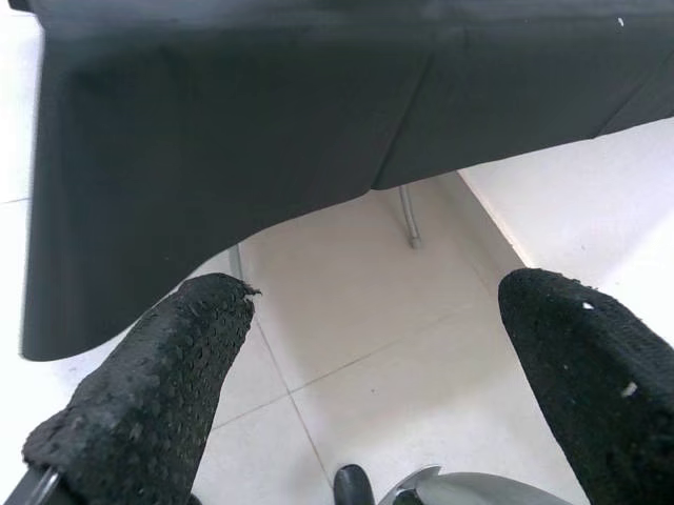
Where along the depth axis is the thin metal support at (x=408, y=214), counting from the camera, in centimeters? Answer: 111.0 cm from the camera.
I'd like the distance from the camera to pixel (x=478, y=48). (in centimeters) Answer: Approximately 24.4 cm.
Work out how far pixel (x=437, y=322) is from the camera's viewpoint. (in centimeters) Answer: 103.1 cm.
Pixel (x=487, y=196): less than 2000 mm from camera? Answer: yes
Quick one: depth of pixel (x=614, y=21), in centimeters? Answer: The camera is 30.4 cm from pixel (x=614, y=21).
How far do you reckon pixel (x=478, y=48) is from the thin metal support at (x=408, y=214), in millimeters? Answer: They're about 871 mm apart.
